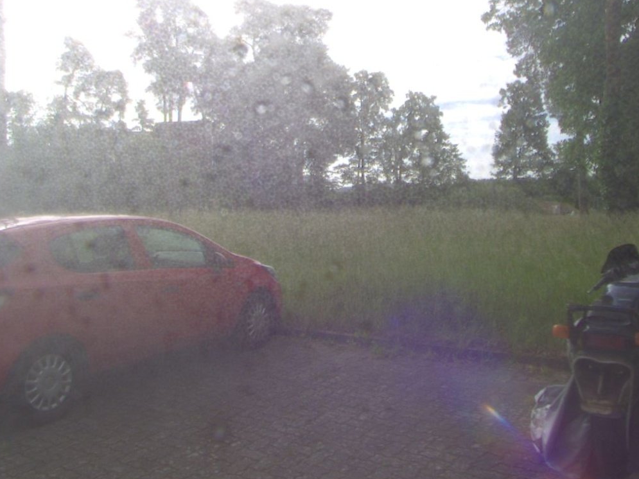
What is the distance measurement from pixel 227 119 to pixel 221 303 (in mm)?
69104

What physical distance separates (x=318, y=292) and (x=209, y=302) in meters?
2.15

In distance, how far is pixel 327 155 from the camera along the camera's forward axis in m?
56.0

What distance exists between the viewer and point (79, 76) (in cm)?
7638

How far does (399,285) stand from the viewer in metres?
7.73

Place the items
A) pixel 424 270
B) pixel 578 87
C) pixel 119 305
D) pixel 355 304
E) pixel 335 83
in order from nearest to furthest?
pixel 119 305 → pixel 355 304 → pixel 424 270 → pixel 578 87 → pixel 335 83

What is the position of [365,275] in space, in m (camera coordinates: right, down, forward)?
(0.58, 0.43, 8.06)

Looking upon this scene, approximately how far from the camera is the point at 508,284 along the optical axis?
6753 mm

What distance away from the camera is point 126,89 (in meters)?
74.9

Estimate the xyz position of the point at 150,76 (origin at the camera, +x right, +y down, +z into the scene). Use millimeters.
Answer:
(-14963, -13888, 54888)

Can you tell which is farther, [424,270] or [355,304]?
[424,270]

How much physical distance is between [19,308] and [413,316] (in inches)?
162

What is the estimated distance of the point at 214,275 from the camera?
6.18m

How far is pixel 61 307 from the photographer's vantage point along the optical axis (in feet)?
15.5

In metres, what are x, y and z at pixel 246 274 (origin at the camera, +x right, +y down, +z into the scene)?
(-0.76, 0.35, 6.62)

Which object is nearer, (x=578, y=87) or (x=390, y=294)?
(x=390, y=294)

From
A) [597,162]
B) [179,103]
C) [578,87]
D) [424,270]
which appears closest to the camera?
[424,270]

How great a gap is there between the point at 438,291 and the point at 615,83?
18.1 m

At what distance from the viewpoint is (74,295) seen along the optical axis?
4832 mm

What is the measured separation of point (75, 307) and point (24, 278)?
42 centimetres

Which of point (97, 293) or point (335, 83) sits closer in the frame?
point (97, 293)

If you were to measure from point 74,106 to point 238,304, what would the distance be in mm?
74835

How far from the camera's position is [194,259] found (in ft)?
20.4
